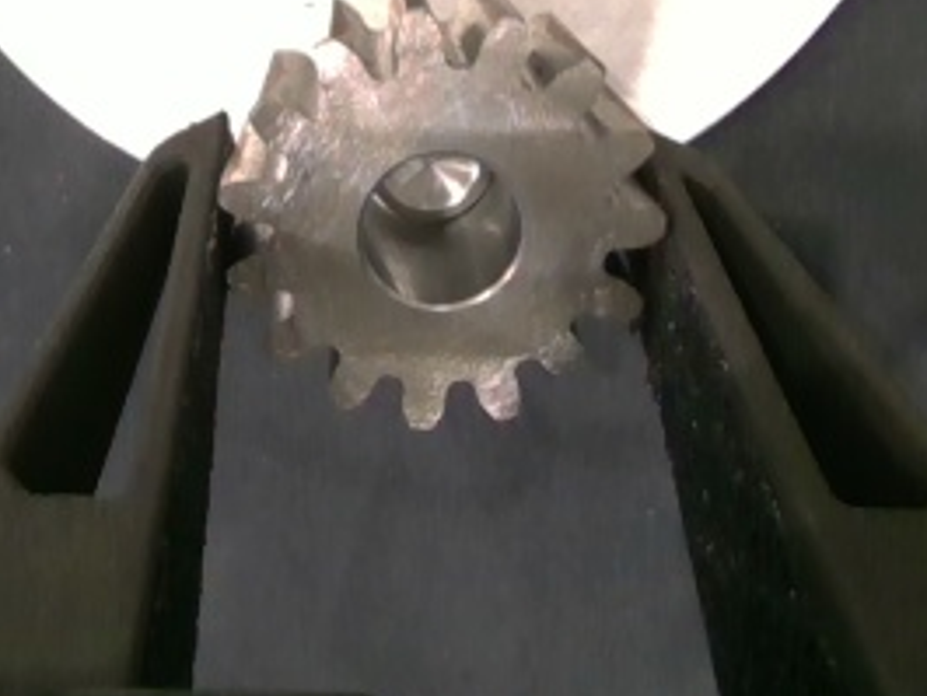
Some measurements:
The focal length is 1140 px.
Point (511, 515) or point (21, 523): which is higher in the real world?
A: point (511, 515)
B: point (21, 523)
B
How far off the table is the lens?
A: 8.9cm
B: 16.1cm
B
